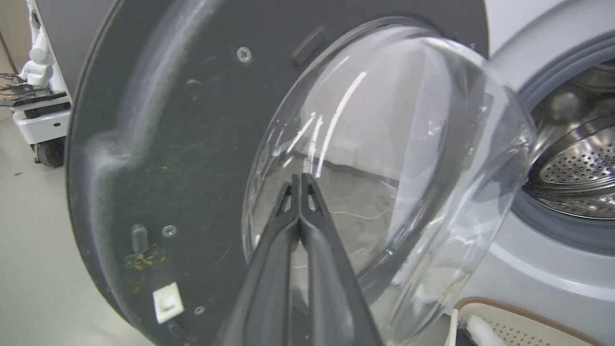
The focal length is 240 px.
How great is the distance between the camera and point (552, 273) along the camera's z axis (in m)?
0.400

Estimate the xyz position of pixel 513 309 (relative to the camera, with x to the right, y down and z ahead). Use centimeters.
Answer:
(40.7, 27.8, 43.5)

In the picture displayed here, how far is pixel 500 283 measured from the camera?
45.0 centimetres

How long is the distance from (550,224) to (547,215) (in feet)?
0.051

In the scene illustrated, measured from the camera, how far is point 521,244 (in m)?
0.418

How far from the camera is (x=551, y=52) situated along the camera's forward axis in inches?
11.97

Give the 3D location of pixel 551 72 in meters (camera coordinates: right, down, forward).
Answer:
(0.350, -0.135, 0.312)

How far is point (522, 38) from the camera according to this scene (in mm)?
315

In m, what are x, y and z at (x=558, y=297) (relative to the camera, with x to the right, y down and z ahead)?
(0.461, 0.236, 0.395)

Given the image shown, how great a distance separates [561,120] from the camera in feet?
1.094

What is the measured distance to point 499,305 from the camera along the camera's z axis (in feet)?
1.463

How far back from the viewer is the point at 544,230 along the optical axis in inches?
15.31

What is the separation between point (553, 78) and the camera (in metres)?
0.312
